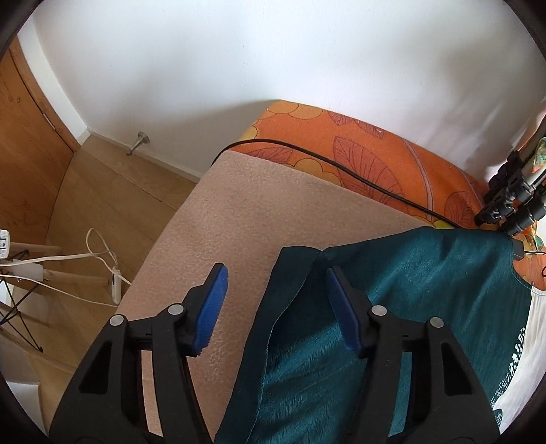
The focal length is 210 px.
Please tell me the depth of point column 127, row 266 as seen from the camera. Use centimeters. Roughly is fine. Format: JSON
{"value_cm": 48}
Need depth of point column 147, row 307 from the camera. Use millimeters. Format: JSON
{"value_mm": 103}
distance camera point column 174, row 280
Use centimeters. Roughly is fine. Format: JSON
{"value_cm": 11}
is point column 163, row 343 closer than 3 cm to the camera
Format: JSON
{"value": false}
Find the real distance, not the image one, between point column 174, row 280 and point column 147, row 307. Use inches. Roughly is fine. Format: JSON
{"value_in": 1}
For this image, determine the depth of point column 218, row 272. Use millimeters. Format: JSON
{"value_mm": 102}
